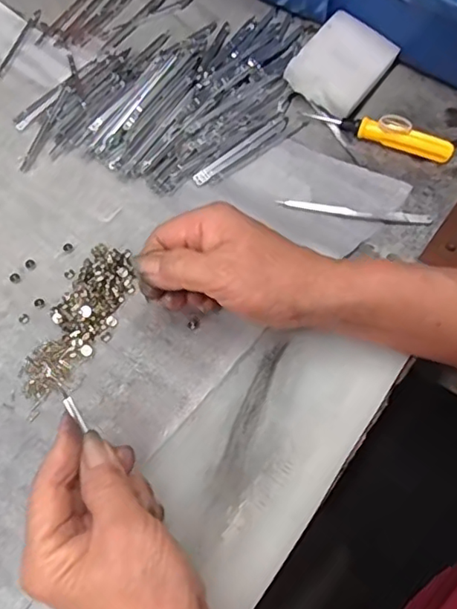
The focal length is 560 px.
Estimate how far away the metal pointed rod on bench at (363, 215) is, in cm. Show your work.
Edges: (280, 204), (431, 221)
Real span across the view ~ 11.0 cm
Span in the image = sqrt((431 - 280)**2 + (221 - 204)**2) = 152 px
Distance from the camera = focal length * real span / span in the image = 560 * 11.0 / 152 = 40.5 cm
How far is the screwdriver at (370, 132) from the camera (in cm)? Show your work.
Edges: (303, 112), (451, 159)
Real span across the view ~ 11.8 cm
Span in the image = sqrt((451 - 303)**2 + (159 - 112)**2) = 155 px
Distance from the camera = focal length * real span / span in the image = 560 * 11.8 / 155 = 42.6 cm
